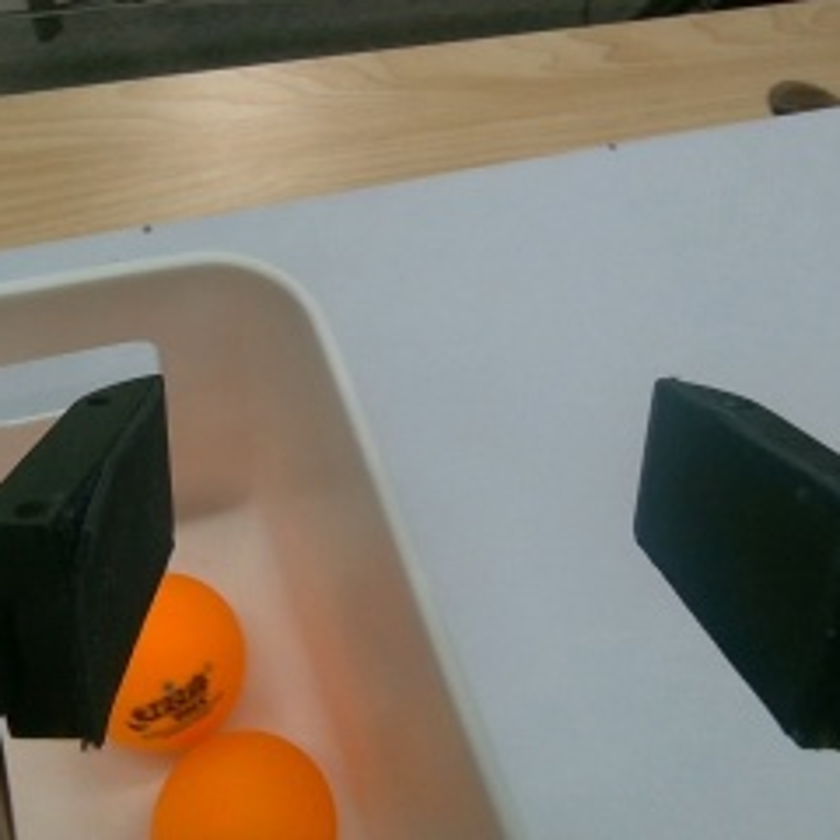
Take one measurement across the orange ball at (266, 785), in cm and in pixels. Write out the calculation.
True size ≈ 3.6 cm
Endpoints: (166, 785), (327, 785)
Size in pixels = 327 - 166 = 161 px
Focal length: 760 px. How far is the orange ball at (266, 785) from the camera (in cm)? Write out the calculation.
Distance from the camera = focal length * true size / size in pixels = 760 * 3.6 / 161 = 17.0 cm
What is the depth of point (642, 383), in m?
0.270
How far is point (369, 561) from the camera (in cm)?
14.2
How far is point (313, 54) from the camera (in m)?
1.407
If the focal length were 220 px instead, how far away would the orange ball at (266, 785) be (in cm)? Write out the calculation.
Distance from the camera = focal length * true size / size in pixels = 220 * 3.6 / 161 = 4.9 cm
